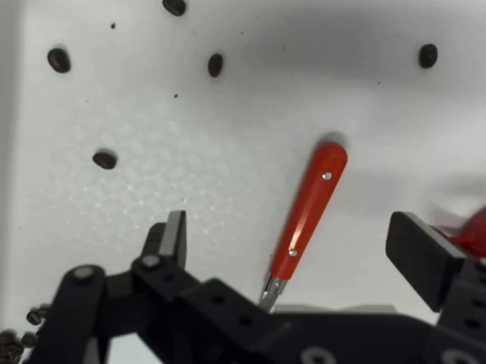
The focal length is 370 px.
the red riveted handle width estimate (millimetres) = 16
